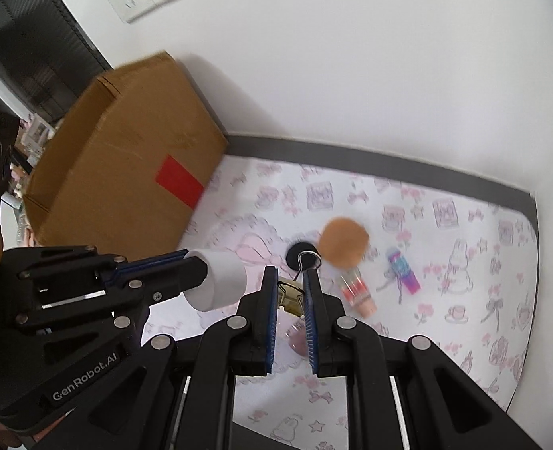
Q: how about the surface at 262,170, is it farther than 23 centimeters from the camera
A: yes
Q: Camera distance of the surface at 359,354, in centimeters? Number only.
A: 6.3
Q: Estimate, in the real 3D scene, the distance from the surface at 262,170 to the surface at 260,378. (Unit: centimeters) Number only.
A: 30.1
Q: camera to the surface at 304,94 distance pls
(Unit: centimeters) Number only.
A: 28.9
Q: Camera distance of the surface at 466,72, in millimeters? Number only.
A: 155
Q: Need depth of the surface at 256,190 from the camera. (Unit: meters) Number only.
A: 0.369
